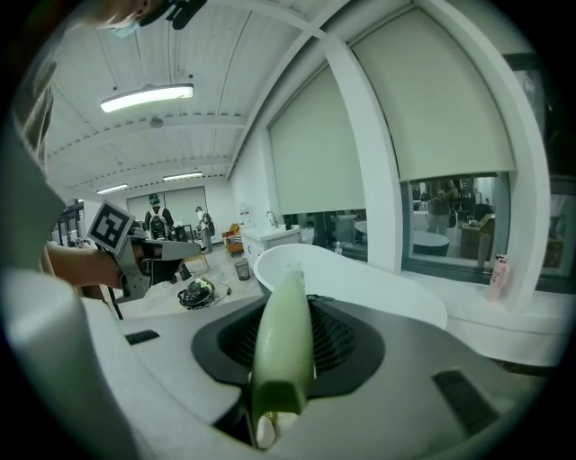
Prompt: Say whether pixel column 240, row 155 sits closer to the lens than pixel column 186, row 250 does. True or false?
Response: false

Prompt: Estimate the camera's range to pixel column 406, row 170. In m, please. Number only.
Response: 0.70

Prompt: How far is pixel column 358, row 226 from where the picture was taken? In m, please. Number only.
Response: 1.40

